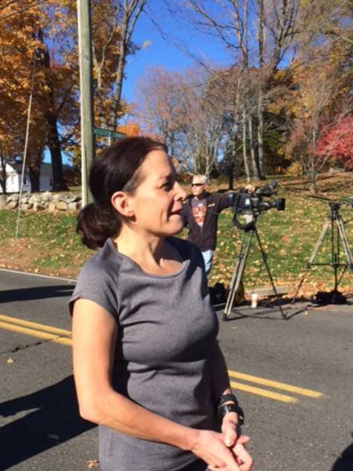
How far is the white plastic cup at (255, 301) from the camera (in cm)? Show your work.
Endpoints: (254, 292), (254, 308)
True size ≈ 23.1 cm
Apparent size = 308 - 292 = 16 px
Focal length ≈ 510 px
Depth = focal length * true size / apparent size = 510 * 23.1 / 16 = 736.3 cm
